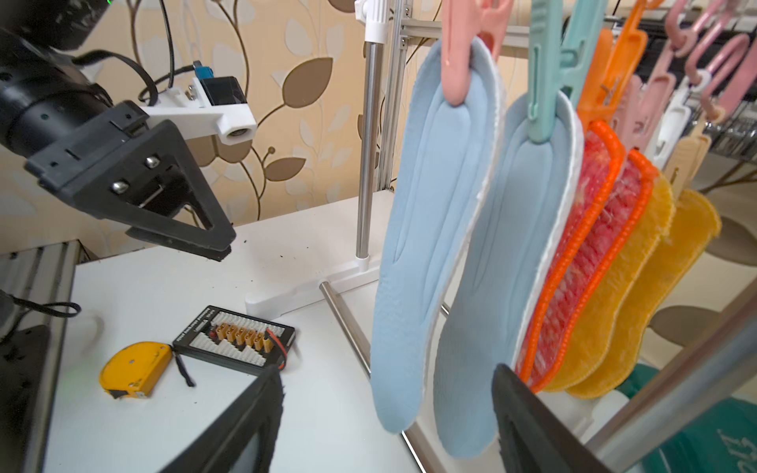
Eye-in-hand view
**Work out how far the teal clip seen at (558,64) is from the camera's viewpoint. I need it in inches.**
Roughly 4.4 in.

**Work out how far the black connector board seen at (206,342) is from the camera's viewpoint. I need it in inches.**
Roughly 14.4 in.

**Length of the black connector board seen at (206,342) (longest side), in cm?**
About 15.0 cm, I think.

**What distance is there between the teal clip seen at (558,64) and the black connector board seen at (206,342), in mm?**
Straight line: 460 mm.

